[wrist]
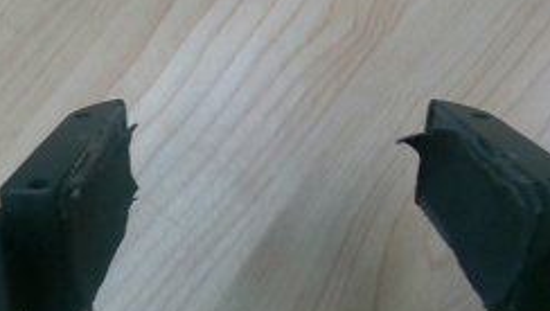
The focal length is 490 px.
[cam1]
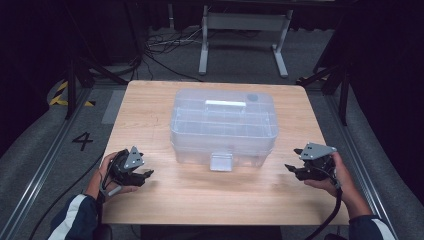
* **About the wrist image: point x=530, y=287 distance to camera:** 0.077 m
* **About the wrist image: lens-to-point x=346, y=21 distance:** 0.153 m
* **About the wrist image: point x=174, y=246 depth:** 0.141 m
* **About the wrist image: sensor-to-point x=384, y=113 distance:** 0.142 m
